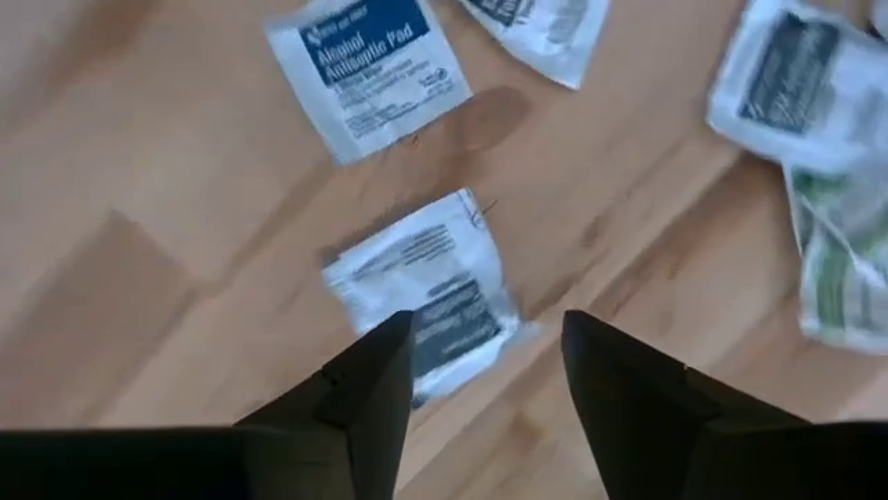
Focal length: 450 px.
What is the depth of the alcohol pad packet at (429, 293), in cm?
15.4
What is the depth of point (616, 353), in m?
0.079
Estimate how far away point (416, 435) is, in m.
0.159
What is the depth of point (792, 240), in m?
0.153
